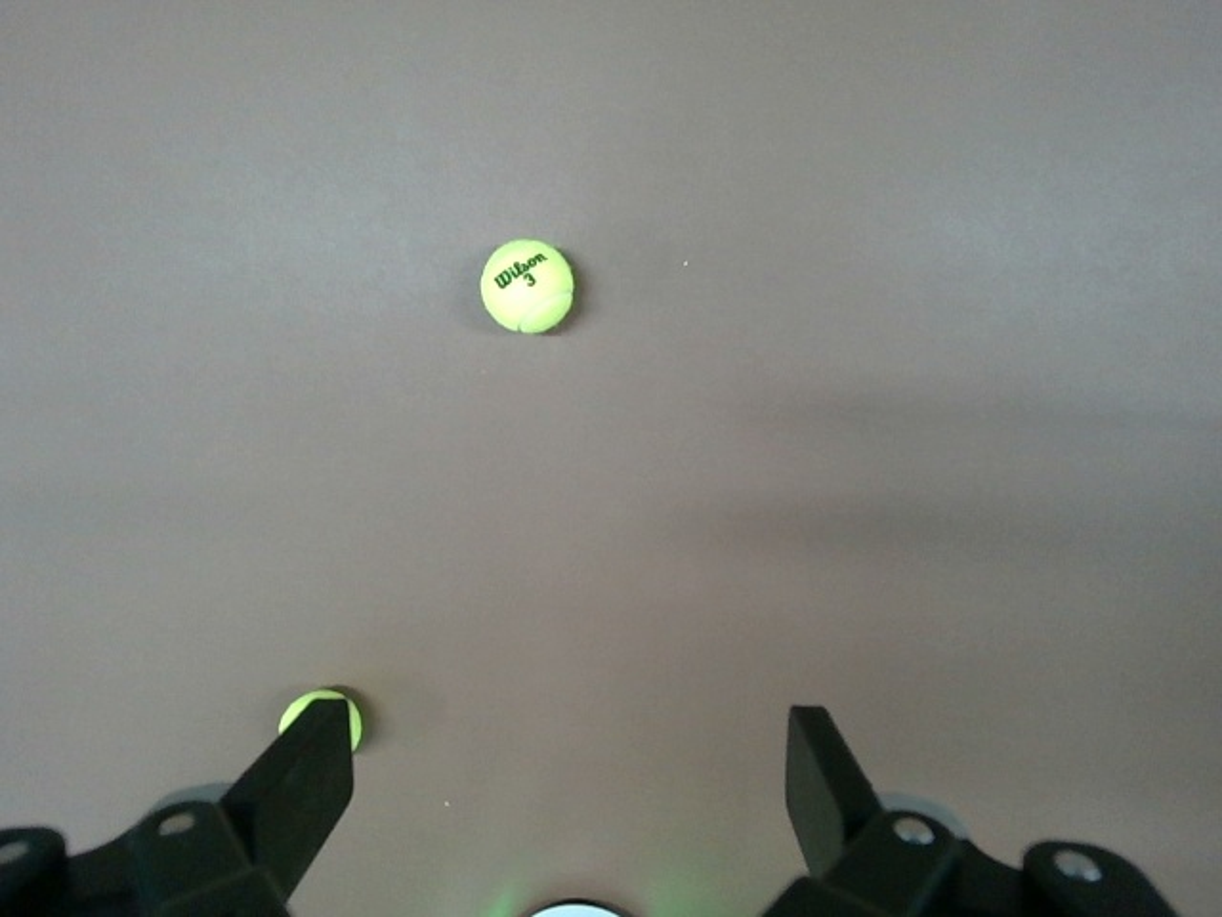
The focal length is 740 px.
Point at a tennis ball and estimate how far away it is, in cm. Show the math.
Pixel: (527, 276)
Opposite edges: (527, 239), (527, 333)
Size in pixels = 333 - 239 = 94 px
Physical size ≈ 6.8 cm
Depth = focal length × physical size / size in pixels = 740 × 6.8 / 94 = 53.5 cm
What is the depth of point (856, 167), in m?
0.569
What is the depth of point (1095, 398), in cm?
59.8
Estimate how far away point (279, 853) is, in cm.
12.3
